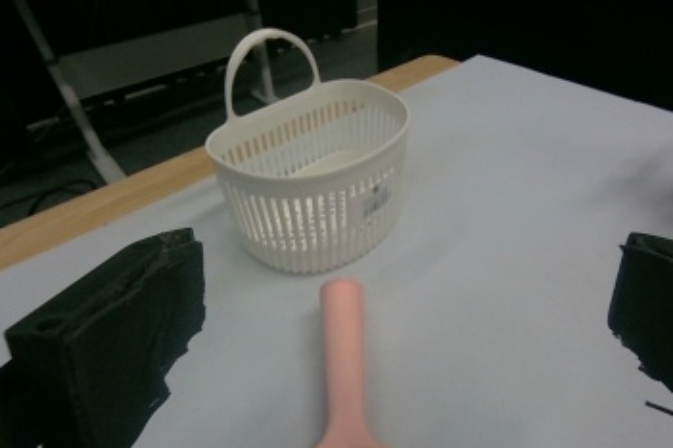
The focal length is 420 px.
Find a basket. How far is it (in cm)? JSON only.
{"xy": [305, 156], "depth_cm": 38.7}
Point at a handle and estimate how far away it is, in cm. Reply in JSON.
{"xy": [342, 291], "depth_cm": 27.8}
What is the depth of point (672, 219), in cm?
38.0
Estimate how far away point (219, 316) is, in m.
0.307
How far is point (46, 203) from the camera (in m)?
1.408
